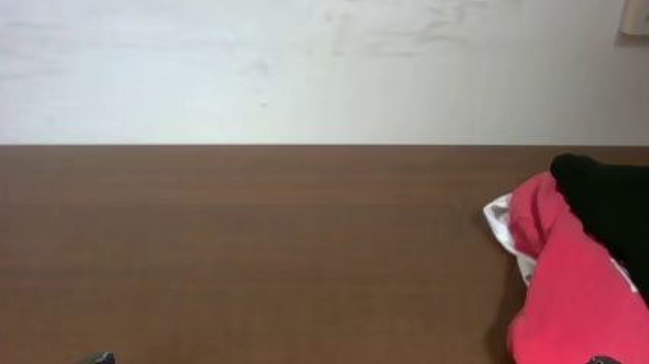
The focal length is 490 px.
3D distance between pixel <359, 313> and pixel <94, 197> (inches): 12.6
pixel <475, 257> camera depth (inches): 16.3
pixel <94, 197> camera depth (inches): 20.5
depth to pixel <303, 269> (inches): 15.9
